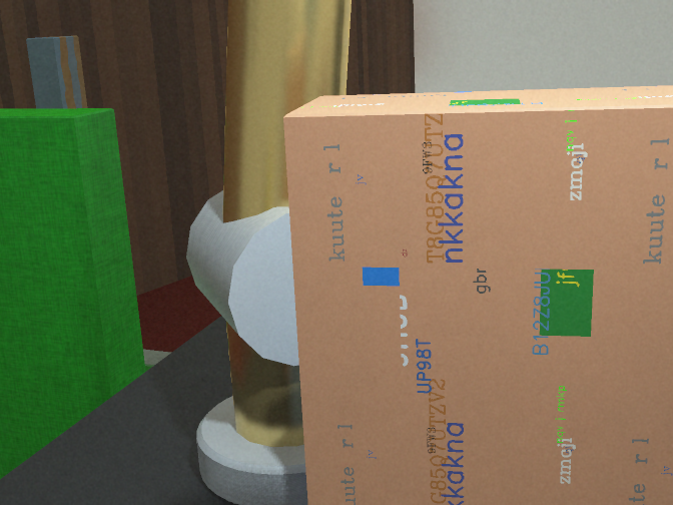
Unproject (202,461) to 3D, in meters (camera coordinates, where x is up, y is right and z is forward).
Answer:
(-0.148, -0.095, 0.579)

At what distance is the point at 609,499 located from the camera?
27.6 centimetres

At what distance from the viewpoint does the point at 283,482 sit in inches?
21.37

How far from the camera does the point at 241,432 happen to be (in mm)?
583

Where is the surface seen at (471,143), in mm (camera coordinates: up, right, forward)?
(33, 41, 250)

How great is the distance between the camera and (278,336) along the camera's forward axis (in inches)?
20.55

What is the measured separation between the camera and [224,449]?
0.568 meters

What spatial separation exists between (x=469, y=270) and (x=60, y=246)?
1.751m

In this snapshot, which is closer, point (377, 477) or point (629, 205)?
point (629, 205)

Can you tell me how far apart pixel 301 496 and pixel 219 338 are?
335mm

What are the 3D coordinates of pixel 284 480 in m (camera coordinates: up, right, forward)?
(-0.151, -0.034, 0.542)

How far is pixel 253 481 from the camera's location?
21.49 inches

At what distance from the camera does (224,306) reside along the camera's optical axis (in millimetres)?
520

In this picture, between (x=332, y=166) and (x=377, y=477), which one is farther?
(x=377, y=477)

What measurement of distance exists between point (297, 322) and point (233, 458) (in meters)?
0.306

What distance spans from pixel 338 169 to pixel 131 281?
71.46 inches

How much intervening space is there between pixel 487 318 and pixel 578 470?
0.062 metres

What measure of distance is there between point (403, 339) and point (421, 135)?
68mm

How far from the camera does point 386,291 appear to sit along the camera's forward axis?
0.883ft

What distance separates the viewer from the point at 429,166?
255mm
